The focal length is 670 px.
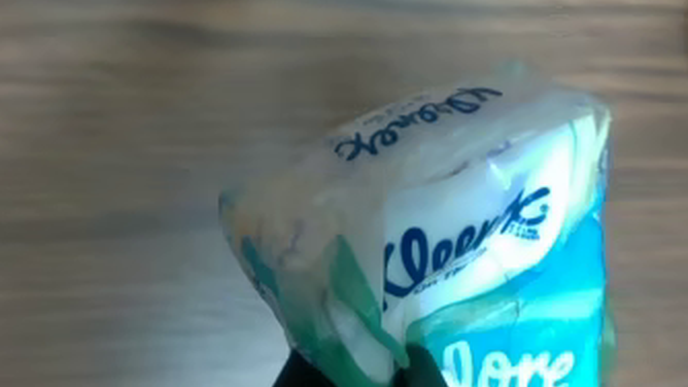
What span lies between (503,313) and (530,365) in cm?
1.2

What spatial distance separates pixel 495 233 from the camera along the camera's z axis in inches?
3.43

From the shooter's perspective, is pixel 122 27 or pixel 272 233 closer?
pixel 272 233

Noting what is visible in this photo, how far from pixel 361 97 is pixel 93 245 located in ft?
0.361

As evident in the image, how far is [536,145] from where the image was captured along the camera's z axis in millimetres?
85

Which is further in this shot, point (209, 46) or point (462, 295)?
point (209, 46)

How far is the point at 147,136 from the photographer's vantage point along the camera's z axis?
0.758ft

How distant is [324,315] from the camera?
0.259 feet

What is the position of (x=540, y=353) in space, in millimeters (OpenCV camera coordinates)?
(29, 23, 100)

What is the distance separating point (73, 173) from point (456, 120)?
181 mm

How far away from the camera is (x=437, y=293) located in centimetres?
8.6

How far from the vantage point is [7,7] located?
211 mm

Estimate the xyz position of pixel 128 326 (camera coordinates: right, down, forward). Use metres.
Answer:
(-0.081, 0.050, 0.257)

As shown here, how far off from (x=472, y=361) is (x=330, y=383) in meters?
0.023

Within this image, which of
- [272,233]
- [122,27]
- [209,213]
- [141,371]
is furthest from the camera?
[141,371]

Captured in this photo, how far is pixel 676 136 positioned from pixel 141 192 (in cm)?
19.9

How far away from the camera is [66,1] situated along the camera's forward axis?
0.212 m

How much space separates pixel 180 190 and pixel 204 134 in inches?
0.89

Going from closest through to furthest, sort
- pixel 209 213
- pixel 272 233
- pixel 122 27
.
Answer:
1. pixel 272 233
2. pixel 122 27
3. pixel 209 213

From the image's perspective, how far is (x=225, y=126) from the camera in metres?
0.232

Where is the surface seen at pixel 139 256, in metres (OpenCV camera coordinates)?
(-0.074, 0.022, 0.247)

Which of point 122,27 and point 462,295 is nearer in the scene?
point 462,295

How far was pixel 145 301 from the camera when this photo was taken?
254mm
